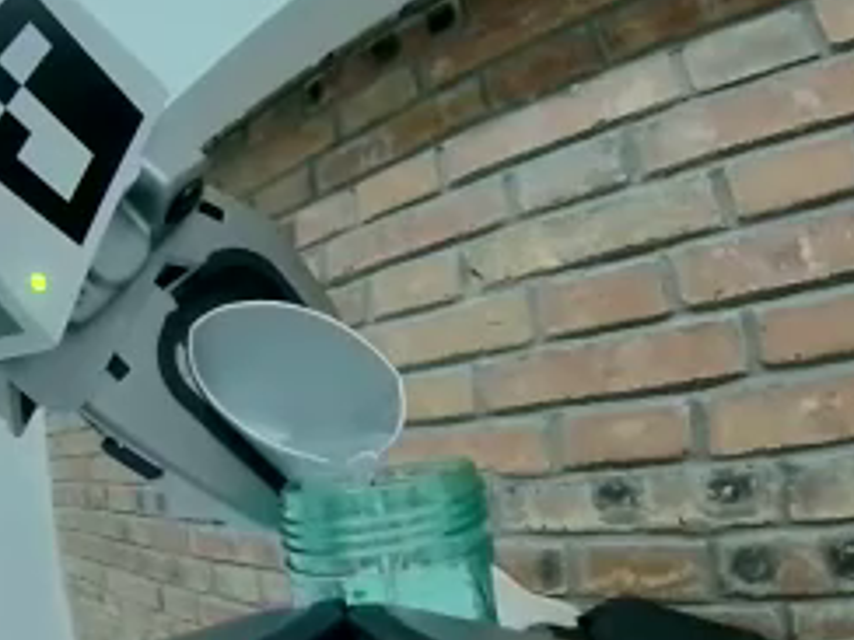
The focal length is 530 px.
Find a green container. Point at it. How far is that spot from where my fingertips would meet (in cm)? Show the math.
Where the fingertips would meet: pixel (320, 595), depth: about 10.7 cm
Green container: pixel (397, 536), depth: about 13.8 cm
Forward = object depth - fingertip depth = 13.8 - 10.7 = 3.1 cm
Right of the fingertips: about 1.9 cm
Down from the fingertips: about -0.2 cm
Total distance = sqrt(forward^2 + right^2 + down^2) = sqrt(3.1^2 + 1.9^2 + (-0.2)^2) = 3.6 cm
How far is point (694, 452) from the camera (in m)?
0.371
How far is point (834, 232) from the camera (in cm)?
30.5
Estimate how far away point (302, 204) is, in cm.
65.0
